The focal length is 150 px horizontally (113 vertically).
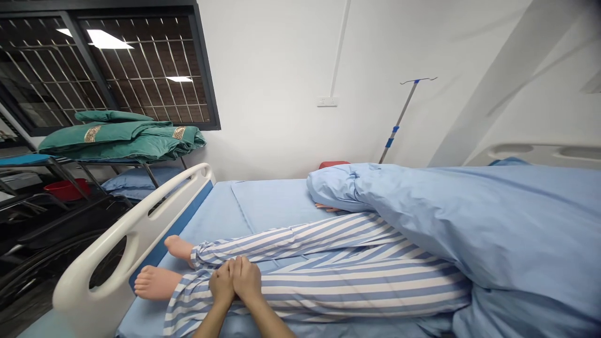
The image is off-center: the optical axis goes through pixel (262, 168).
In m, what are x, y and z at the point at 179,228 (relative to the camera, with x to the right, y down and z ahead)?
(-0.374, 0.356, 0.653)

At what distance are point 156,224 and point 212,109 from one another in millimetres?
1204

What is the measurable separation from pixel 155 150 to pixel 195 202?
1.674 ft

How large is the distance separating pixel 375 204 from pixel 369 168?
9.72 inches

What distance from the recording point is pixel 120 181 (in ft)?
4.446

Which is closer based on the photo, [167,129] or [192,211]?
[192,211]

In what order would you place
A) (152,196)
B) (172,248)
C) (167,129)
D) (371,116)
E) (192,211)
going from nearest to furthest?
1. (172,248)
2. (152,196)
3. (192,211)
4. (167,129)
5. (371,116)

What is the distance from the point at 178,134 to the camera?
3.591ft

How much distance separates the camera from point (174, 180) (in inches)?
24.82

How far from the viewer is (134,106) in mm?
1389

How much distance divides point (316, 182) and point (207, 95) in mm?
1257

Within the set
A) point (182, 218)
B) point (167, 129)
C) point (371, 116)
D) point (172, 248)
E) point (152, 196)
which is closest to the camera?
point (172, 248)

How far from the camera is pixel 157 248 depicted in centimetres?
51.8

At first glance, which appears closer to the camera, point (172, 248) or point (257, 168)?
point (172, 248)

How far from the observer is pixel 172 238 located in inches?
18.38

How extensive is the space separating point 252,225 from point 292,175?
1015 mm

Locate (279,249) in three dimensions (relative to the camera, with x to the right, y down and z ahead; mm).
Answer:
(60, 387, 525)

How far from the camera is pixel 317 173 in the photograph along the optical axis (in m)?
0.812

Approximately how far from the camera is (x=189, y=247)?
0.487 meters

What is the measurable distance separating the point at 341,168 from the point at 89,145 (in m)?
1.672

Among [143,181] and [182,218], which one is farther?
[143,181]

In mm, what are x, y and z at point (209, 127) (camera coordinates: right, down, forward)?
(-495, -507, 1355)

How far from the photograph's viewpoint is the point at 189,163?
1.499 meters
